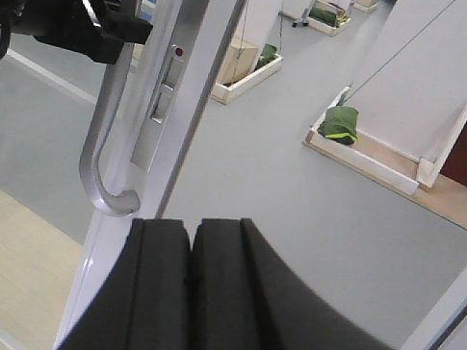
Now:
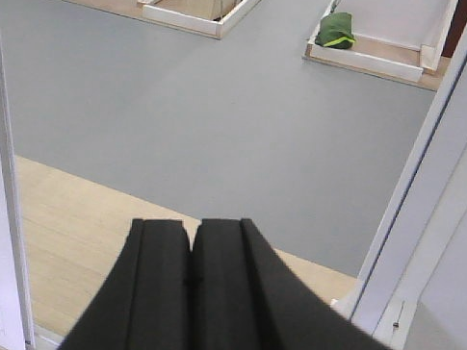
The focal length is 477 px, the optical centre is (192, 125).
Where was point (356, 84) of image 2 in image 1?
[350, 183]
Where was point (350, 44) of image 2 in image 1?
[351, 141]
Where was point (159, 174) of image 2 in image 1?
hidden
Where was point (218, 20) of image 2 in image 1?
[227, 85]
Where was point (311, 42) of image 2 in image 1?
[314, 130]
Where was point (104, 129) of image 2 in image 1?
hidden
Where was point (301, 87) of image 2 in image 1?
[295, 173]
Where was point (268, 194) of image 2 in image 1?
hidden
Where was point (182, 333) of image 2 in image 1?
on the gripper
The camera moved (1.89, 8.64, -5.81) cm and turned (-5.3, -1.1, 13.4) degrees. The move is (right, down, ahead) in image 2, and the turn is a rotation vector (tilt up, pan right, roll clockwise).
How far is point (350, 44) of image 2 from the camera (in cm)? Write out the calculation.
Match in image 1: (351, 141)
Lens distortion: small
With the camera's turn undone = (351, 141) rotated by (5.3, 1.1, -13.4) degrees = (356, 58)
Disparity in y = 58 - 44 = 14 px
Pixels from centre = 58 - 125 = -67 px
Depth = (focal length * move down - pixels from centre * move ahead) / disparity = (477 * 8.64 - (-67) * (-5.81)) / 14 = (4121.28 - 389.27) / 14 = 3732.01 / 14 = 266.6 cm
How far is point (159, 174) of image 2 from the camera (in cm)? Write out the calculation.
Match in image 1: hidden, so can't triangulate
Depth by eye: about 173.2 cm
